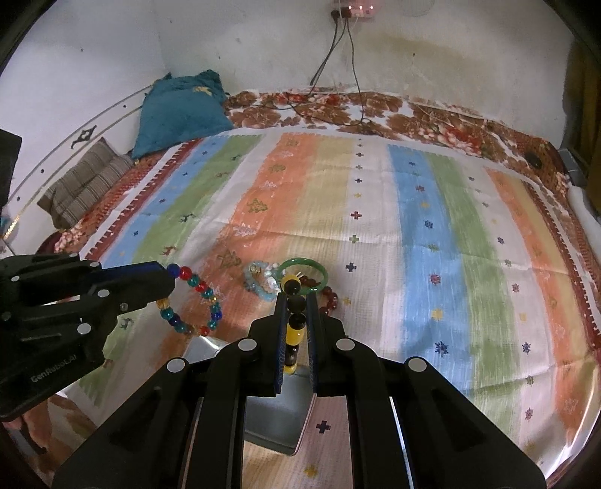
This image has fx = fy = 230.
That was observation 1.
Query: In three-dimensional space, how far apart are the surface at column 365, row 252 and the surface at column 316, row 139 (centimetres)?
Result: 41.1 cm
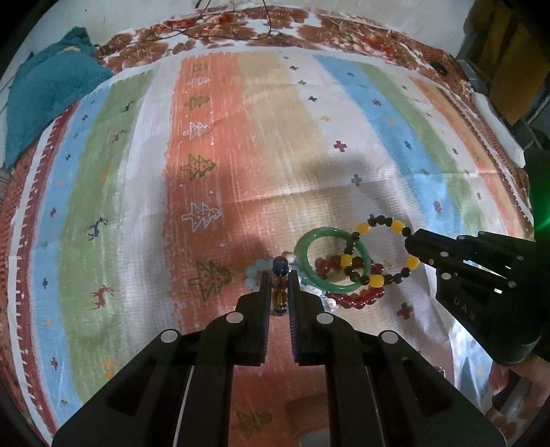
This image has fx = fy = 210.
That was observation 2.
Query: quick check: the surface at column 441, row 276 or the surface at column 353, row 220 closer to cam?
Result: the surface at column 441, row 276
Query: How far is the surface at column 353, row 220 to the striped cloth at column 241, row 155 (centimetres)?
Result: 15.4 cm
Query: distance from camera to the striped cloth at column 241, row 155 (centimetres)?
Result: 24.6 cm
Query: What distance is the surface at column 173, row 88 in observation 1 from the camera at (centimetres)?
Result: 74.4 cm
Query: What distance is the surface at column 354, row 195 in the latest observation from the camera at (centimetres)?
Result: 24.2 cm
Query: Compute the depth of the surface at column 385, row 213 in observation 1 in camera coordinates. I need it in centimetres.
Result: 40.8 cm
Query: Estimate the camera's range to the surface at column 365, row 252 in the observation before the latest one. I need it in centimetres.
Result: 35.4 cm
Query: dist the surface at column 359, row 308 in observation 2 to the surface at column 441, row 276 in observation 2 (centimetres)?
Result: 10.6 cm
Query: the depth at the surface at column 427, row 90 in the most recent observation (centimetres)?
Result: 44.7 cm
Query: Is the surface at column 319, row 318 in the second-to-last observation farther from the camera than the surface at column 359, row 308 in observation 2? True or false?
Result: false
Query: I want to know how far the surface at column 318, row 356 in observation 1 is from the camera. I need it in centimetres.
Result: 7.4 cm
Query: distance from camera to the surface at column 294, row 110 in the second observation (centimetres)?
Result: 28.8 cm
